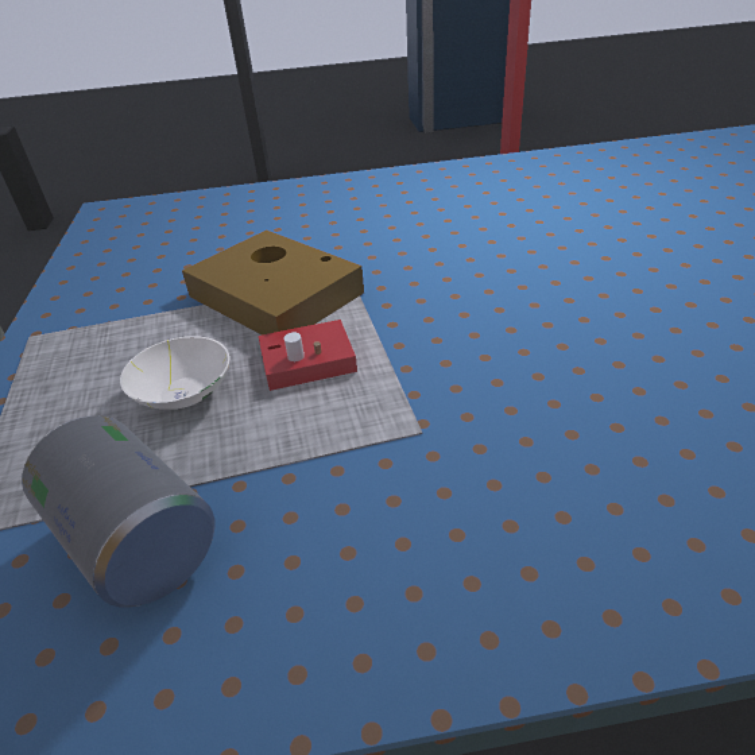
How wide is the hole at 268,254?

About 4 cm

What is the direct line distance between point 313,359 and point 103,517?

About 23 cm

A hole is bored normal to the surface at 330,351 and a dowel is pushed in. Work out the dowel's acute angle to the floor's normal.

About 0°

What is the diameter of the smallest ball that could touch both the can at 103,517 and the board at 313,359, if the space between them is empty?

About 12 cm

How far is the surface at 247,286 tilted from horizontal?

About 0°

